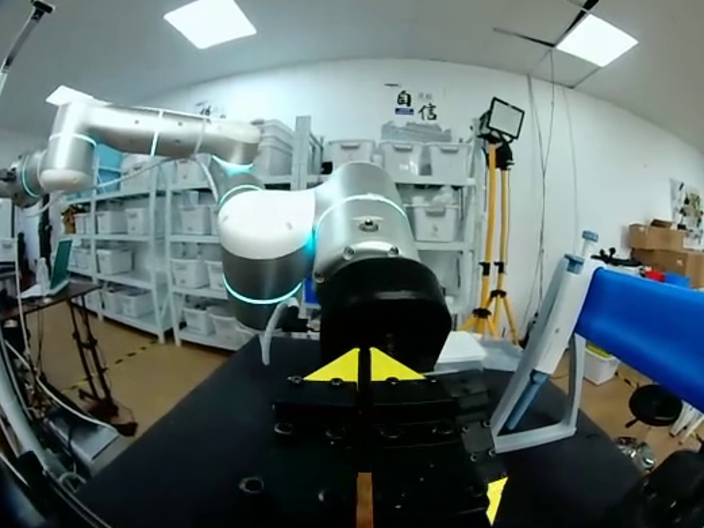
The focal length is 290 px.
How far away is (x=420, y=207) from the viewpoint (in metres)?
1.683

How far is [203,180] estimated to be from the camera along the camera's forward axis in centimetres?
189.2

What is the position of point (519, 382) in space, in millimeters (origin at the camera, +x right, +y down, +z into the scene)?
(197, 145, 276)

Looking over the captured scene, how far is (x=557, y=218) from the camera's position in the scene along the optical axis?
6.951 feet

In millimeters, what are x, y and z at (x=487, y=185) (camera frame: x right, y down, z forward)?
(884, -509, 1672)

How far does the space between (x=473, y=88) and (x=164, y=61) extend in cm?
298.4

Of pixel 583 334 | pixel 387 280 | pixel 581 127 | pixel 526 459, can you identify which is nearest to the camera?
pixel 387 280

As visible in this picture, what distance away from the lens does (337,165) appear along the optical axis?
5.820ft

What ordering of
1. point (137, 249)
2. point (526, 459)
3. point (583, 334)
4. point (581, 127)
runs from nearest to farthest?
point (583, 334) → point (526, 459) → point (581, 127) → point (137, 249)

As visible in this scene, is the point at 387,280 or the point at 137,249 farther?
the point at 137,249

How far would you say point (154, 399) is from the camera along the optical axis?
52.54 inches

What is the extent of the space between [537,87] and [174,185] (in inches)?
135.72

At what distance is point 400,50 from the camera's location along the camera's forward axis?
1.965 meters

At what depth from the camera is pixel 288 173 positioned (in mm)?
2079

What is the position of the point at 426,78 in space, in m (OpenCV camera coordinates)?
(0.650, -1.651, 2.100)

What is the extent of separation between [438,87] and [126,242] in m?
3.741

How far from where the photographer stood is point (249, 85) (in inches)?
90.01

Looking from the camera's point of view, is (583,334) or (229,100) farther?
(229,100)

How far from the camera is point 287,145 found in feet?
6.536

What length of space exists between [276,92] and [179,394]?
8.576ft

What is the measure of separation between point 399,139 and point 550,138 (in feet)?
4.938

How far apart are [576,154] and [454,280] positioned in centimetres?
182.2

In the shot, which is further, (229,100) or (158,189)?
(229,100)
